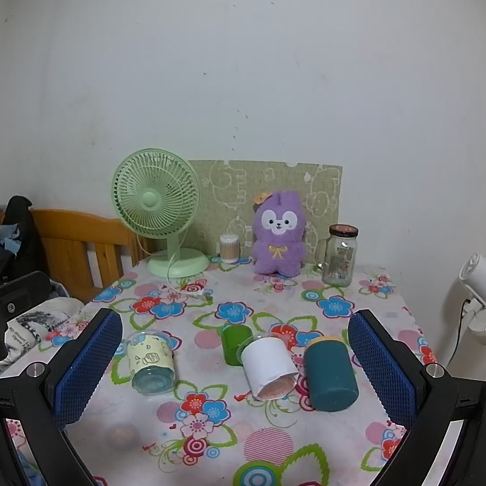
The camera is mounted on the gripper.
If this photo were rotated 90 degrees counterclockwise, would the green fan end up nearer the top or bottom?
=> bottom
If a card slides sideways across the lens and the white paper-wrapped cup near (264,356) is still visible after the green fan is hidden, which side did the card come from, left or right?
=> left
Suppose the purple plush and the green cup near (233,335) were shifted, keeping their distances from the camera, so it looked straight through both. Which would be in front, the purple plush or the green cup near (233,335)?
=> the green cup
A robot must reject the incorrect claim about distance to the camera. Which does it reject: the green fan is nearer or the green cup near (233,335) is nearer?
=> the green fan is nearer
